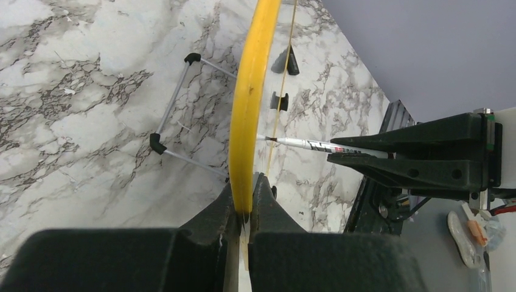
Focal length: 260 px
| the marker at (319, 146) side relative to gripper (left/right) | right |
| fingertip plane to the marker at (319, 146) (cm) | 9.0 |
